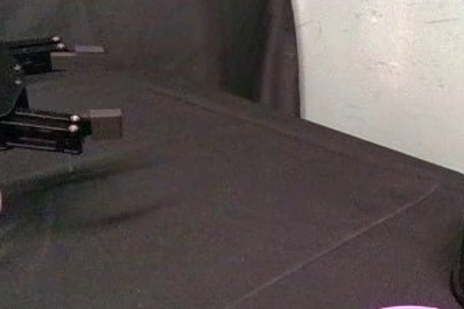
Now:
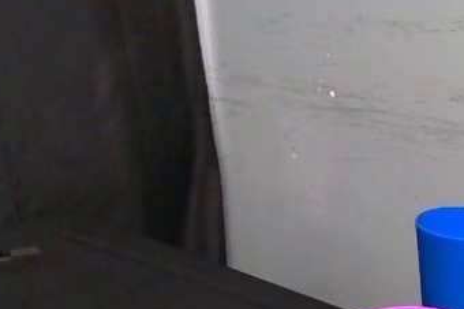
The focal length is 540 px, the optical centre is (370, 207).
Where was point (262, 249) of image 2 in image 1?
[337, 123]
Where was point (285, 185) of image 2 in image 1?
[363, 52]
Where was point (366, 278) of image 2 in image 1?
[442, 153]
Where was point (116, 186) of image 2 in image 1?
[192, 45]
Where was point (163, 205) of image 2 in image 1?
[238, 70]
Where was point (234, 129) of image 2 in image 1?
out of view
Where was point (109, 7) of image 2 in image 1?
out of view
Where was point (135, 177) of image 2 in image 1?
[211, 36]
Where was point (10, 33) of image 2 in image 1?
out of view
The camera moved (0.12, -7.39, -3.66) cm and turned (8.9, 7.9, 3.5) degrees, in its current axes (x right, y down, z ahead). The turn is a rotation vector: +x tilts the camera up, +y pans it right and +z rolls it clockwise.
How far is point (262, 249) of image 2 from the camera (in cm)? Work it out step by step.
Match in image 1: (337, 123)
Lens distortion: small
With the camera's turn undone = (337, 123) rotated by (-8.9, -7.9, -3.5) degrees = (259, 211)
Shift in y = 211 - 249 = -38 px
Pixels from centre = 211 - 207 = 4 px
Depth = (focal length × move down - pixels from centre × move ahead) / shift = (540 × (-7.39) - 4 × (-3.66)) / (-38) = (-3990.6 - (-14.64)) / (-38) = -3975.96 / (-38) = 104.6 cm
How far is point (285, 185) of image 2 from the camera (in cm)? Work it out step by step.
Match in image 1: (363, 52)
Lens distortion: small
With the camera's turn undone = (363, 52) rotated by (-8.9, -7.9, -3.5) degrees = (282, 141)
Shift in y = 141 - 185 = -44 px
Pixels from centre = 141 - 207 = -66 px
Depth = (focal length × move down - pixels from centre × move ahead) / shift = (540 × (-7.39) - (-66) × (-3.66)) / (-44) = (-3990.6 - 241.56) / (-44) = -4232.16 / (-44) = 96.2 cm
